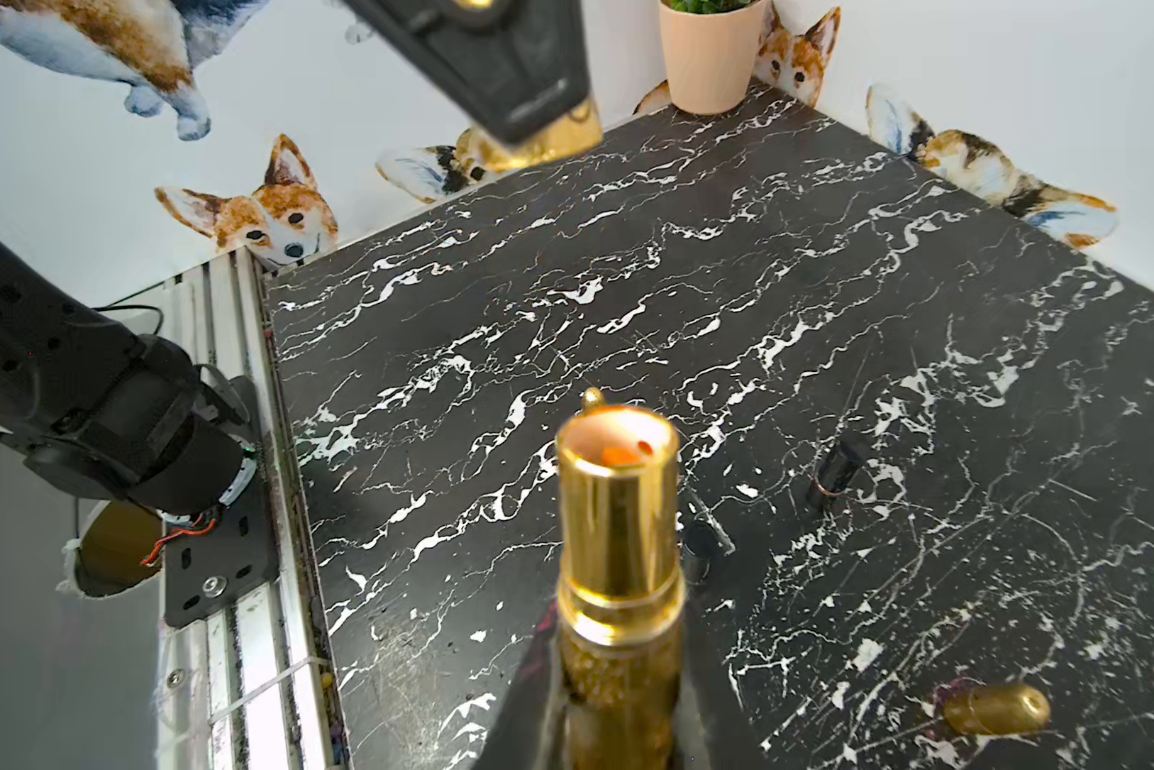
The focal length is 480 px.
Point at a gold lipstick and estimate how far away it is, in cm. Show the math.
Pixel: (623, 590)
Edge pixels: (559, 580), (681, 578)
Apparent size = √((681 − 559)² + (580 − 578)²) = 122 px
Physical size ≈ 1.6 cm
Depth = focal length × physical size ÷ apparent size = 480 × 1.6 ÷ 122 = 6.3 cm
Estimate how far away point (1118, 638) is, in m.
0.279
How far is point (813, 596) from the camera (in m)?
0.305
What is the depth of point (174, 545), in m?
0.352
